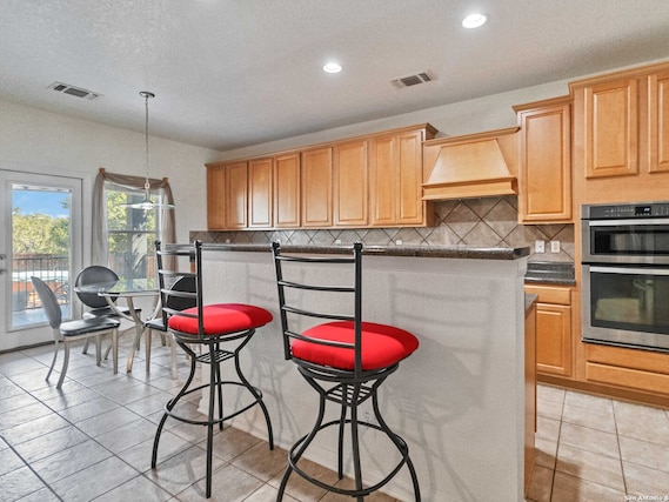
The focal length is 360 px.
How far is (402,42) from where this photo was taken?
2657mm

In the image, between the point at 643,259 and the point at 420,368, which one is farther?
the point at 643,259

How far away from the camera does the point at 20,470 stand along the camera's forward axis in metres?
1.95

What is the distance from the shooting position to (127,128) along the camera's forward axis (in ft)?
16.0

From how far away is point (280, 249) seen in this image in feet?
5.97

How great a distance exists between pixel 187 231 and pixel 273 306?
4.08m

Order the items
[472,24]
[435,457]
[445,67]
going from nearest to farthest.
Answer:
[435,457]
[472,24]
[445,67]

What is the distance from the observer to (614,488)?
1693mm

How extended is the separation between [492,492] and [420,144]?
319 cm

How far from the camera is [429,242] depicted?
403cm

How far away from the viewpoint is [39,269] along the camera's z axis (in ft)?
14.2

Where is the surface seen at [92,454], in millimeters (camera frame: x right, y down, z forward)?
(-1358, 1145, 2073)

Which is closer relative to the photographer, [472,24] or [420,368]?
[420,368]

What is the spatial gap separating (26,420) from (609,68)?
5.27m

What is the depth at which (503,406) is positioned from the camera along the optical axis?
139 centimetres

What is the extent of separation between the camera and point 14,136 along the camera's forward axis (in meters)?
4.05

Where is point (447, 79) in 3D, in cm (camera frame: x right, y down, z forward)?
(105, -159, 327)

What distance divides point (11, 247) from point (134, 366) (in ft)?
6.90

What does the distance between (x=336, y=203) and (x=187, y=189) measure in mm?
2601

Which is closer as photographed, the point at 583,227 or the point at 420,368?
the point at 420,368

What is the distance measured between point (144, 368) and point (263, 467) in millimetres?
2110

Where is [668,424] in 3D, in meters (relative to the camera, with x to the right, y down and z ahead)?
(2.20, 1.15, 2.27)

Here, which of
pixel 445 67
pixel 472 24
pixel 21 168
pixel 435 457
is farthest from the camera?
pixel 21 168
